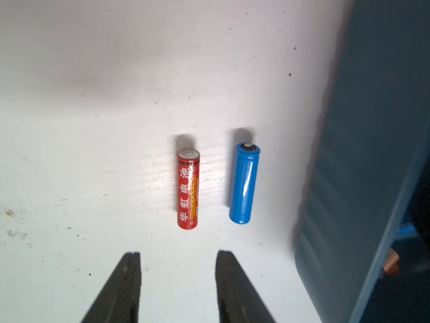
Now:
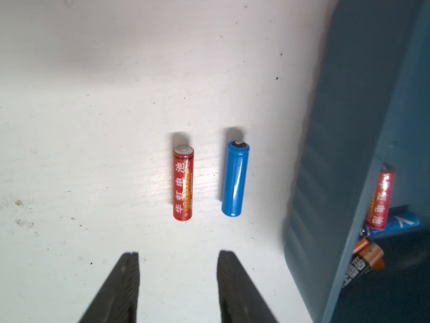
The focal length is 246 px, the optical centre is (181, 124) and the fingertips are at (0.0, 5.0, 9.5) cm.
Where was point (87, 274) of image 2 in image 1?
[86, 286]
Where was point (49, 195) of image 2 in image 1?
[43, 204]
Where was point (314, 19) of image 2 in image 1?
[332, 9]
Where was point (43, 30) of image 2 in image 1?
[31, 25]
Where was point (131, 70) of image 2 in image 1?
[130, 67]
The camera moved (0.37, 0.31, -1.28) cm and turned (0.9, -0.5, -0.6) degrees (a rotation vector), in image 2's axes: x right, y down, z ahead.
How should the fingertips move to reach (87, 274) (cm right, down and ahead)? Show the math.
In image 1: (86, 286)
Lens distortion: small
Without the rotation = (86, 286) rotated by (-0.9, 0.5, 0.6) degrees = (86, 290)
Shift in y = 290 - 274 = 16 px
Pixels from centre = 290 - 124 = 166 px
Depth = (focal length * move down - pixels from centre * move ahead) / shift = (246 * 0.31 - 166 * (-1.28)) / 16 = (76.26 - (-212.48)) / 16 = 288.74 / 16 = 18.0 cm
Right of the camera ≈ -6.9 cm
Down from the camera ≈ 10.3 cm
Offset = (right, down, depth) - fingertips = (-6.9, 10.3, 18.0) - (0.0, 5.0, 9.5) = (-6.9, 5.3, 8.5) cm
Is that point where the fingertips would close? no
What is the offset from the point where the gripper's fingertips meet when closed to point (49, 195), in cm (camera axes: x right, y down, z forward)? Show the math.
In image 1: (43, 204)
Lens distortion: small
Without the rotation = (43, 204) rotated by (-0.9, 0.5, 0.6) degrees = (44, 206)
Shift in y = 206 - 195 = 11 px
Pixels from centre = 206 - 124 = 82 px
Depth = (focal length * move down - pixels from centre * move ahead) / shift = (246 * 0.31 - 82 * (-1.28)) / 11 = (76.26 - (-104.96)) / 11 = 181.22 / 11 = 16.5 cm
Right of the camera ≈ -8.8 cm
Down from the camera ≈ 4.5 cm
Offset = (right, down, depth) - fingertips = (-8.8, 4.5, 16.5) - (0.0, 5.0, 9.5) = (-8.8, -0.5, 7.0) cm
Is that point where the fingertips would close? no
